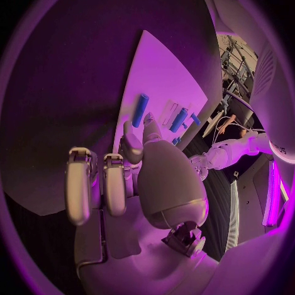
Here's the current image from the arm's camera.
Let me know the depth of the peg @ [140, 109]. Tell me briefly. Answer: The peg @ [140, 109] sits about 13.1 cm away.
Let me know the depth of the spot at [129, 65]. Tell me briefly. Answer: The spot at [129, 65] sits about 8.9 cm away.
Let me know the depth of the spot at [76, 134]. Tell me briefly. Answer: The spot at [76, 134] sits about 10.4 cm away.
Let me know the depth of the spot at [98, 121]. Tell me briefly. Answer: The spot at [98, 121] sits about 11.8 cm away.
